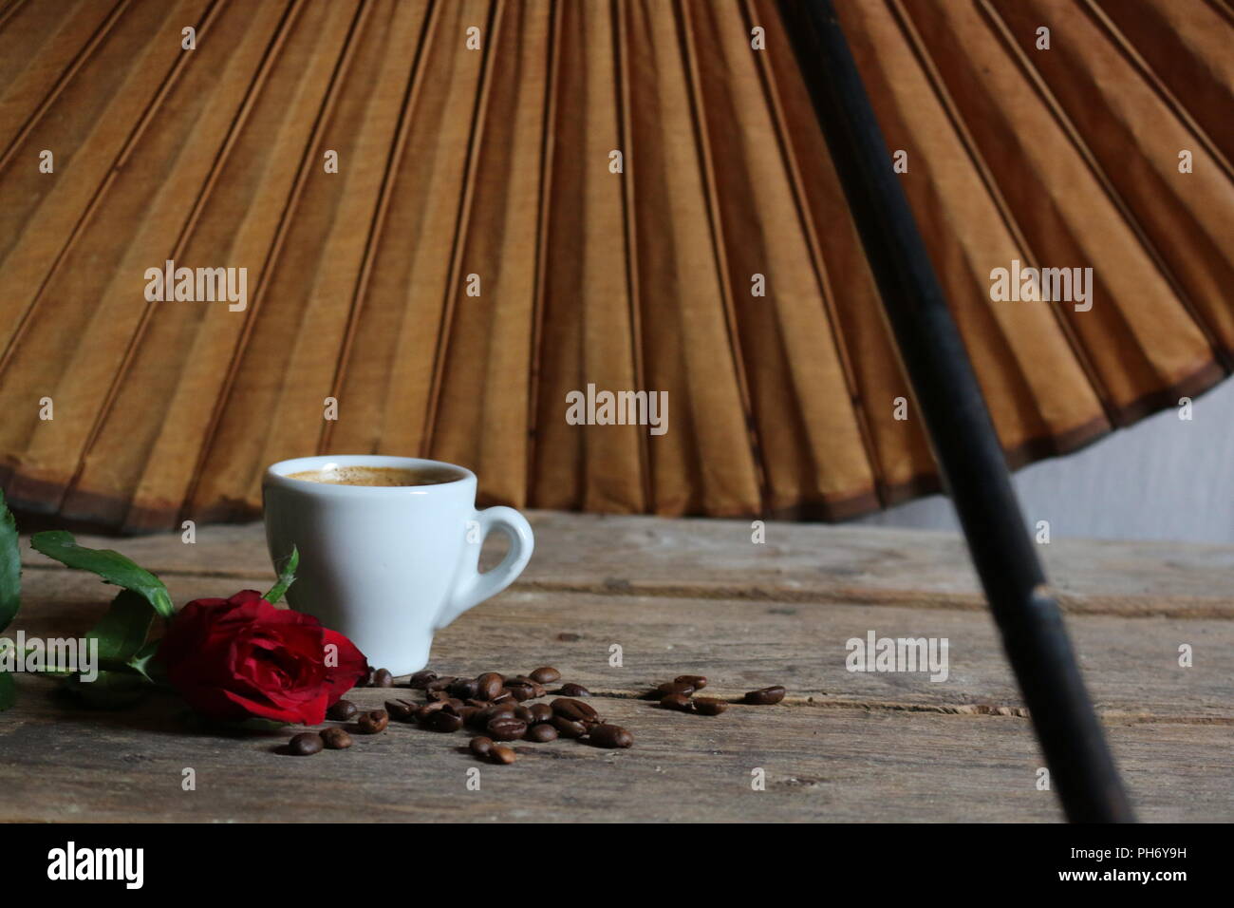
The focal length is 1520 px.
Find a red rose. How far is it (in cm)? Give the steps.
Pixel: (257, 661)
Edge pixels: (160, 644), (363, 676)
Size in pixels = sqrt((363 - 160)^2 + (676 - 644)^2) = 206 px
True size ≈ 6.1 cm
Distance = focal length * true size / size in pixels = 1520 * 6.1 / 206 = 45.0 cm
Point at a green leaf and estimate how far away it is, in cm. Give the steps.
Pixel: (105, 567)
Edge pixels: (35, 534), (174, 607)
Size in pixels = sqrt((174 - 35)^2 + (607 - 534)^2) = 157 px
True size ≈ 4.9 cm
Distance = focal length * true size / size in pixels = 1520 * 4.9 / 157 = 47.4 cm
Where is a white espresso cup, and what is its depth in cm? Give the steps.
Pixel: (387, 551)
Edge pixels: (267, 521), (511, 580)
Size in pixels = sqrt((511 - 267)^2 + (580 - 521)^2) = 251 px
True size ≈ 8.3 cm
Distance = focal length * true size / size in pixels = 1520 * 8.3 / 251 = 50.3 cm
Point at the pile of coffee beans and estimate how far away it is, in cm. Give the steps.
Pixel: (505, 710)
Edge pixels: (290, 740), (782, 695)
Size in pixels = sqrt((782 - 290)^2 + (740 - 695)^2) = 494 px
True size ≈ 15.4 cm
Distance = focal length * true size / size in pixels = 1520 * 15.4 / 494 = 47.4 cm
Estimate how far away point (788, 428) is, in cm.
74.2
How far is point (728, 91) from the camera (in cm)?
68.2
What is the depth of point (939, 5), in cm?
63.2
